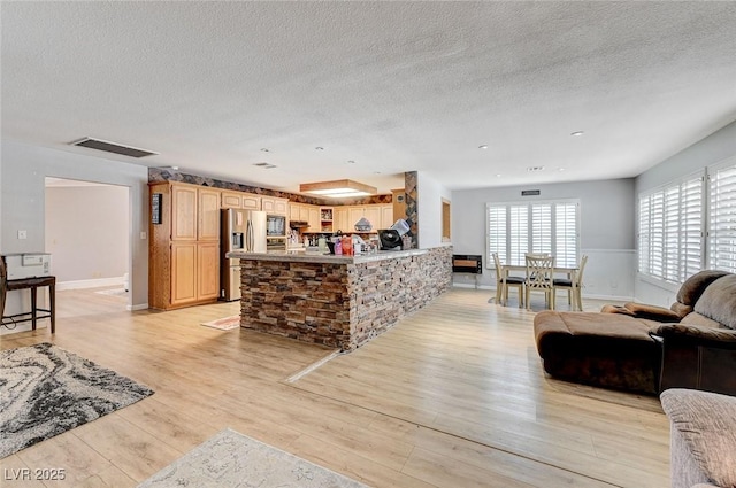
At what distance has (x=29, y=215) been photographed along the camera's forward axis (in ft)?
14.0

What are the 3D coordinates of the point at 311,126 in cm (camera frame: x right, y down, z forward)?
(-61, -126, 342)

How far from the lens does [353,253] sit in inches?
153

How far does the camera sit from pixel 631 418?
225 cm

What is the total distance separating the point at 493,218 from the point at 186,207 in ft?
21.8

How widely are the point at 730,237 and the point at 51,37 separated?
5.86m

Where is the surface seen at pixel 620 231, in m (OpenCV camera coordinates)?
(5.25, -0.26, 6.61)

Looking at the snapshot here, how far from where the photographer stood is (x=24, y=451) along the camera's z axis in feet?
6.09

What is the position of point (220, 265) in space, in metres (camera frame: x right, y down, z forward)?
(-2.89, 0.43, 6.21)

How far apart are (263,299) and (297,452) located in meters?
2.59

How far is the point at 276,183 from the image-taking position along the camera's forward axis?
6801 mm

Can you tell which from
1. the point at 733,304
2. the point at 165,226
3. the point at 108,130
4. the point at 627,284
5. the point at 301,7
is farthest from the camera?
the point at 627,284

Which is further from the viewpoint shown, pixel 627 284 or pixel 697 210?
pixel 627 284

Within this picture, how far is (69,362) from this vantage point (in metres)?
3.12

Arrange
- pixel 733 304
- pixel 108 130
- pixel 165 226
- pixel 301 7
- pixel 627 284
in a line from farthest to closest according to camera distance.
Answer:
pixel 627 284, pixel 165 226, pixel 108 130, pixel 733 304, pixel 301 7

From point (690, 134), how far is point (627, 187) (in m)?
3.24

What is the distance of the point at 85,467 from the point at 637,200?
846 cm

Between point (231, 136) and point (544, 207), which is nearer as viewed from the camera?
point (231, 136)

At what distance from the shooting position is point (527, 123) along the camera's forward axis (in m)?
3.32

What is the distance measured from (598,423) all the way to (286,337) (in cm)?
317

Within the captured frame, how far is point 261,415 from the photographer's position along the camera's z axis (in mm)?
2256

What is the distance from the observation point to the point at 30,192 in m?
4.26

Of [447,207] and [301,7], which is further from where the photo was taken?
[447,207]
